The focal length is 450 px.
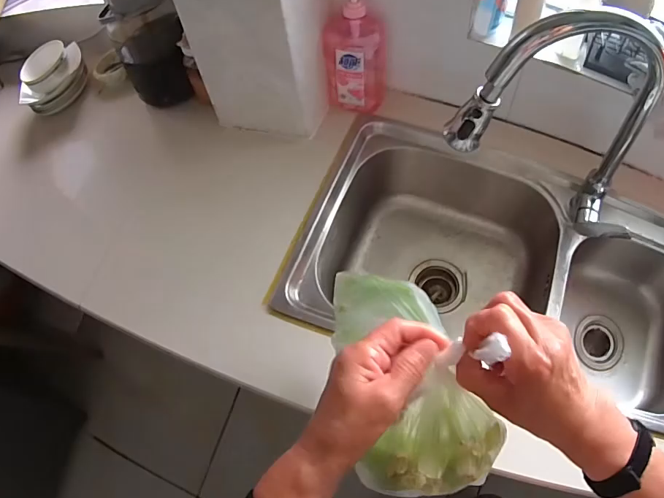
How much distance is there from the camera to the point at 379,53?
701mm

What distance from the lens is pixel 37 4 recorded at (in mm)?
1073

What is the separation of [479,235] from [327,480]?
70.5 cm

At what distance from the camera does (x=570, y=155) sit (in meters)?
0.753

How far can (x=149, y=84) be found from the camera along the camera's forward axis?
0.815 metres

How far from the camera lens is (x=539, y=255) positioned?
0.785 m

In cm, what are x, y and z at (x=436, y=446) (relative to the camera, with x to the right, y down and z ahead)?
(7.7, 14.9, 31.1)

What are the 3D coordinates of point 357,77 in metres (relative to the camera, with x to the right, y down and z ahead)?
(0.039, -0.295, 0.736)

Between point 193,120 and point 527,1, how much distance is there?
0.654 metres

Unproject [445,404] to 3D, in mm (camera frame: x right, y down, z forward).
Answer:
(84, 116, 315)

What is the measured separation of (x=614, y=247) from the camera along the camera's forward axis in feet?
2.537

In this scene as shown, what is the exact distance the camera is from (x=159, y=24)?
28.64 inches

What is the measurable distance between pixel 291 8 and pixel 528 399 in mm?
563

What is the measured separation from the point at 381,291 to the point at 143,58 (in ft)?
2.195

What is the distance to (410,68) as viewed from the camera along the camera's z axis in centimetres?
80.2

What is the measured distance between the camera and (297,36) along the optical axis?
0.615 m
